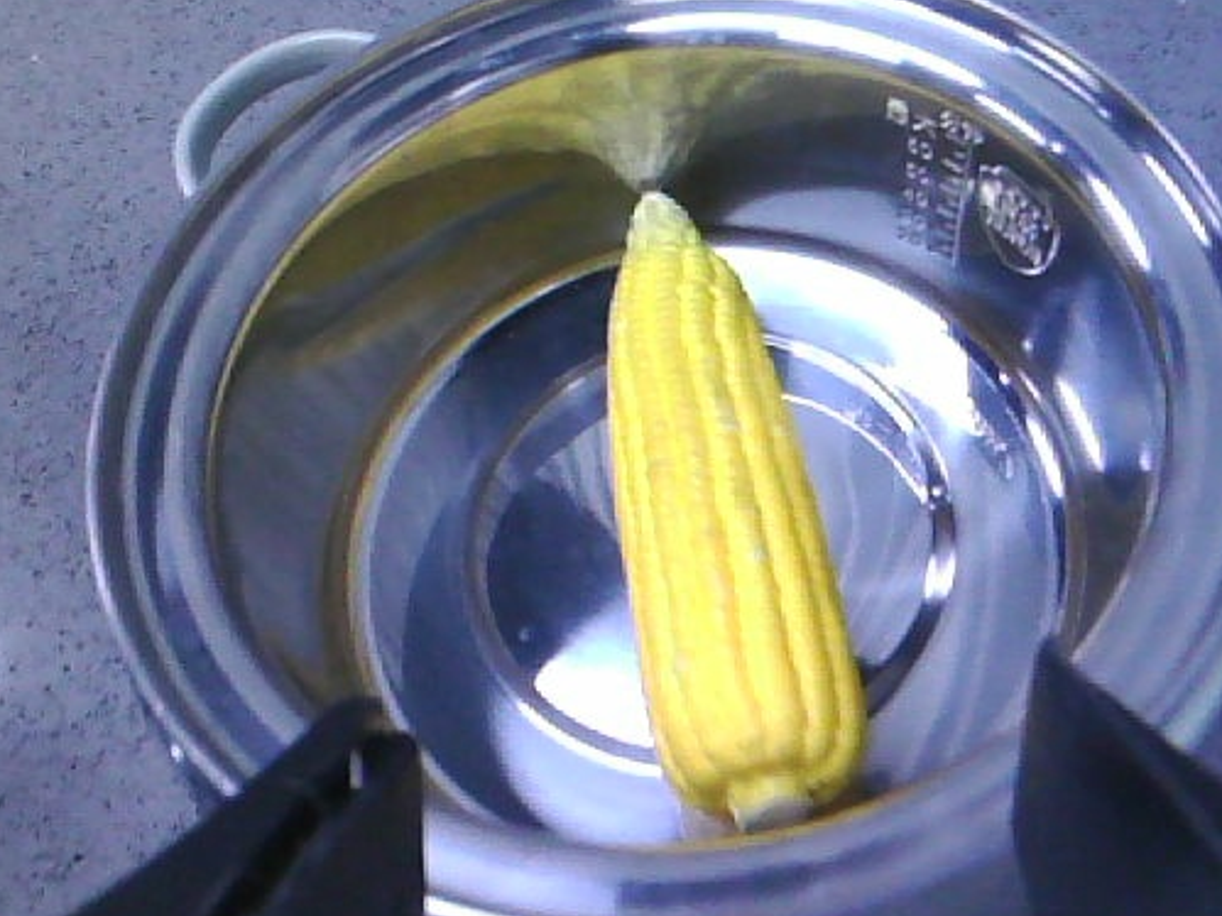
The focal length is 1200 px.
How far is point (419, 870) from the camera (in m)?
0.116
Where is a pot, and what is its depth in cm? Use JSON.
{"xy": [348, 461], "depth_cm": 31.2}
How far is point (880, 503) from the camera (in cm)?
33.6
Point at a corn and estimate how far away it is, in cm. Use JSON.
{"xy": [735, 603], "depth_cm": 25.9}
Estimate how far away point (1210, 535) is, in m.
0.217
